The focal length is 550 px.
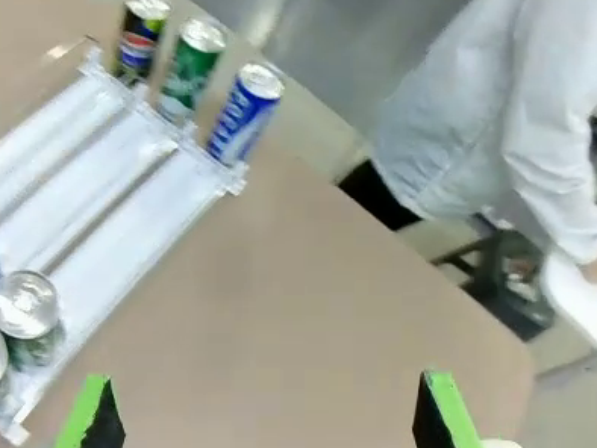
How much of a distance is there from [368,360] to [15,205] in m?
0.415

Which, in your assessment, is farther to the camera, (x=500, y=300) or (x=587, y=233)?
(x=500, y=300)

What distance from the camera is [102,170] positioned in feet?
1.871

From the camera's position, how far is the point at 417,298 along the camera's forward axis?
26.33 inches

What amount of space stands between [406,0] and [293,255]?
7.638 feet

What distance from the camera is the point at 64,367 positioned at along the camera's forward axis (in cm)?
47.3

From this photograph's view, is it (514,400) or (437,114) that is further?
(437,114)

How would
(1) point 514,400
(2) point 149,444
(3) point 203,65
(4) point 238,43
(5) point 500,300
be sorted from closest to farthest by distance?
1. (2) point 149,444
2. (3) point 203,65
3. (1) point 514,400
4. (5) point 500,300
5. (4) point 238,43

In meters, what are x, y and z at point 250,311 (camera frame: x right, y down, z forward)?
(-0.050, 0.092, 0.575)

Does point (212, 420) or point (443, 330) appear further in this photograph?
point (443, 330)

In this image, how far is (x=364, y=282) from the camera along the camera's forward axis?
2.128 feet

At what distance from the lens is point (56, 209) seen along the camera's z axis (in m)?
0.530

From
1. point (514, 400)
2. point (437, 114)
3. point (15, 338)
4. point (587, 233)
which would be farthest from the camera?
point (437, 114)

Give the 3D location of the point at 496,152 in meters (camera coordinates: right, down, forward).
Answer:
(0.328, -0.118, 0.873)

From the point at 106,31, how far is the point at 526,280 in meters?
1.218

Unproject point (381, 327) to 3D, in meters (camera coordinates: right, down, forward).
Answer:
(0.096, 0.120, 0.629)

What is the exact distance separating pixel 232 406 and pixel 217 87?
1.312ft

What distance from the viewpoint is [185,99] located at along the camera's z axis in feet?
1.982

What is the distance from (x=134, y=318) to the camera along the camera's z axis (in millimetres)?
521

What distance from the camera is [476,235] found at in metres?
2.002

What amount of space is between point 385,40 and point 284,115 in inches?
30.32

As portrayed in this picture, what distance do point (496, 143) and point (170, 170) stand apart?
537 mm

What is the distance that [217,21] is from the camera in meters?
1.969
